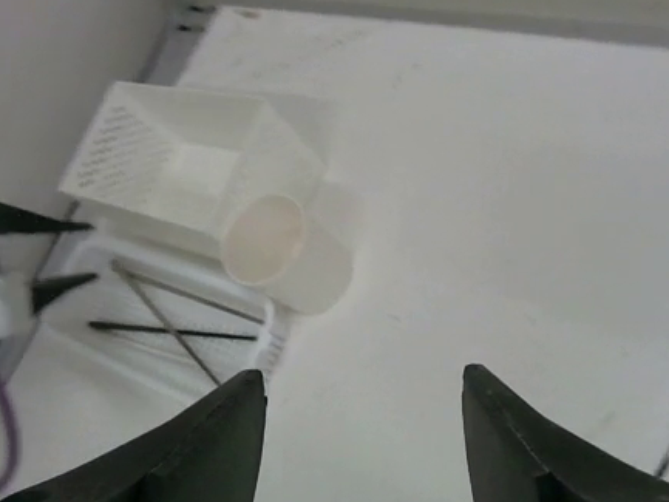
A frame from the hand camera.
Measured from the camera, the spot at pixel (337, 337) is 0.498 m away.
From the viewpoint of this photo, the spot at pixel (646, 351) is 0.381 m away.
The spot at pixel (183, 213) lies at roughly 0.640 m from the camera.
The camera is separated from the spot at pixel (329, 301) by 0.507 m.
